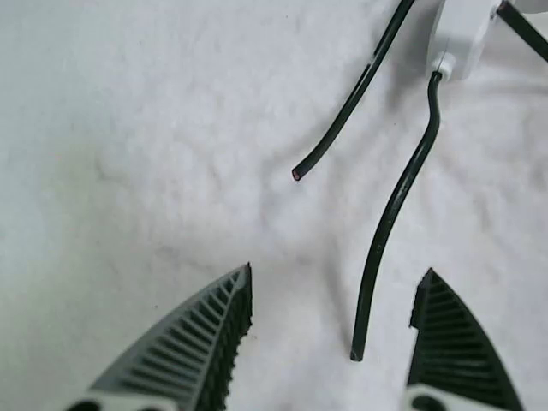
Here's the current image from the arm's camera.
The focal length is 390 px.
front-most of point column 530, row 279, point column 65, row 263:
Point column 530, row 279
point column 300, row 159 camera range:
15.9 centimeters
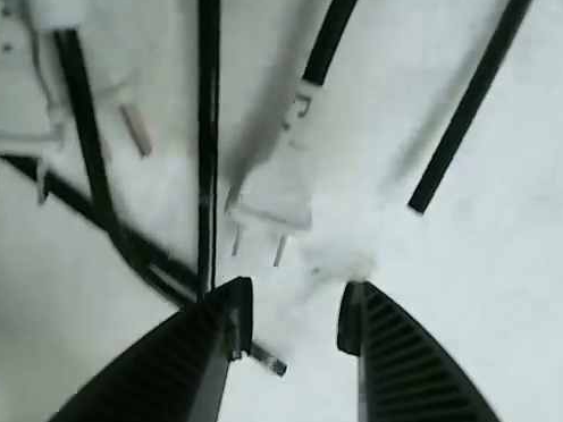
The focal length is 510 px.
point column 461, row 313 camera range:
16.5 centimeters
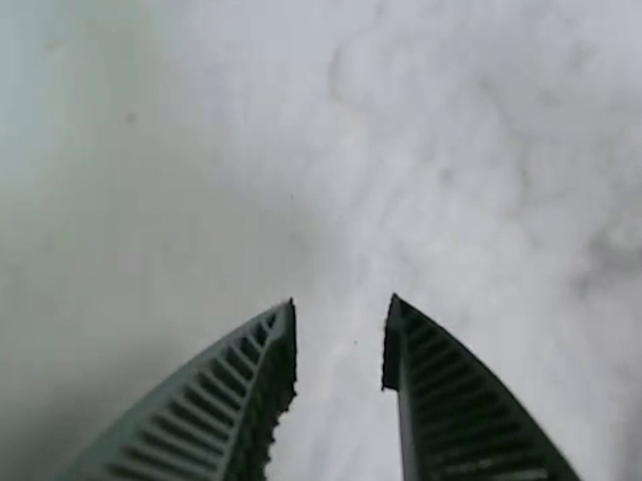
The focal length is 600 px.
point column 181, row 68 camera range:
15.6 centimeters
